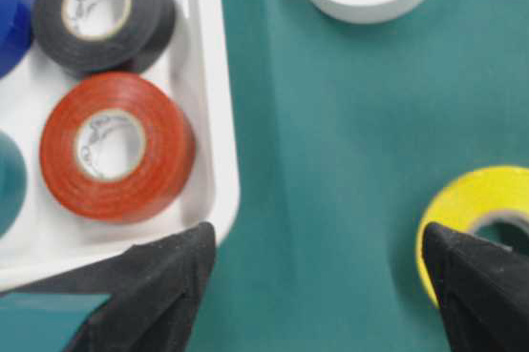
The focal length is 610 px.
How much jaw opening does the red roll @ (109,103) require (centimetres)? 7.2 centimetres
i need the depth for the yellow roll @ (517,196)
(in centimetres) The yellow roll @ (517,196) sits about 26.1 centimetres away.
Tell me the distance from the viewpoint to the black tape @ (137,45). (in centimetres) It's 30.1 centimetres away.
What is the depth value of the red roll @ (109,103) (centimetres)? The depth is 29.7 centimetres.
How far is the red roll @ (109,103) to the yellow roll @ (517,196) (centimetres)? Around 19.5 centimetres, point to point.
